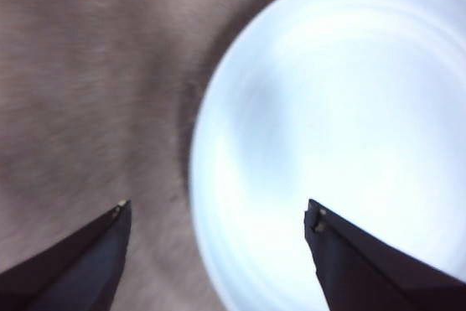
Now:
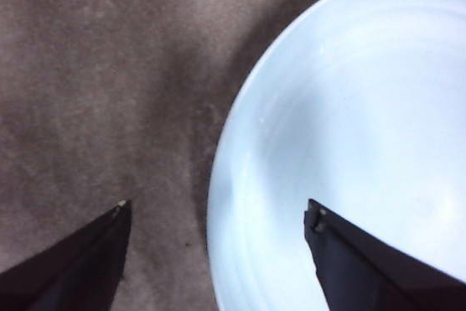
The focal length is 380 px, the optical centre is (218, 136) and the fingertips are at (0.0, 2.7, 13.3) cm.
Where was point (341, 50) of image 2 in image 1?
[300, 39]
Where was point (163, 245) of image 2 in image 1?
[152, 200]
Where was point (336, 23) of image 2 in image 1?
[296, 15]
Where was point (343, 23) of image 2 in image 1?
[302, 16]
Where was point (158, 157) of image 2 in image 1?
[149, 124]
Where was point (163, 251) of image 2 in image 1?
[151, 205]
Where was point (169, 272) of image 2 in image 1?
[157, 223]
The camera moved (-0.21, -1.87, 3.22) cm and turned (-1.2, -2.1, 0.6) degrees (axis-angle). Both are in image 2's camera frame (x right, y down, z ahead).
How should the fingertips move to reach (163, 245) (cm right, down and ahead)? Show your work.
Same point in image 1: (152, 200)
Lens distortion: small
With the camera's turn undone = (152, 200) rotated by (1.2, 2.1, -0.6) degrees = (167, 192)
Disparity in y = 192 − 245 = -53 px
Pixels from centre = 192 − 136 = 56 px
Depth = (focal length × move down − pixels from centre × move ahead) / disparity = (380 × (-1.87) − 56 × 3.22) / (-53) = (-710.6 − 180.32) / (-53) = -890.92 / (-53) = 16.8 cm
Right of the camera = (x − centre x) × depth / focal length = (163 − 218) × 16.8 / 380 = -2.4 cm
Down from the camera = (y − centre y) × depth / focal length = (245 − 136) × 16.8 / 380 = 4.8 cm
Offset = (right, down, depth) − fingertips = (-2.4, 4.8, 16.8) − (0.0, 2.7, 13.3) = (-2.4, 2.1, 3.5) cm
Between the fingers? no
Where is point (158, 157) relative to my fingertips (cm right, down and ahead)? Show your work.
Same point in image 1: (149, 124)
Lens distortion: small
With the camera's turn undone = (149, 124) rotated by (1.2, 2.1, -0.6) degrees = (163, 117)
Disparity in y = 117 − 157 = -40 px
Pixels from centre = 117 − 136 = -19 px
Depth = (focal length × move down − pixels from centre × move ahead) / disparity = (380 × (-1.87) − (-19) × 3.22) / (-40) = (-710.6 − (-61.18)) / (-40) = -649.42 / (-40) = 16.2 cm
Right of the camera = (x − centre x) × depth / focal length = (158 − 218) × 16.2 / 380 = -2.6 cm
Down from the camera = (y − centre y) × depth / focal length = (157 − 136) × 16.2 / 380 = 0.9 cm
Offset = (right, down, depth) − fingertips = (-2.6, 0.9, 16.2) − (0.0, 2.7, 13.3) = (-2.6, -1.8, 2.9) cm
Between the fingers? no
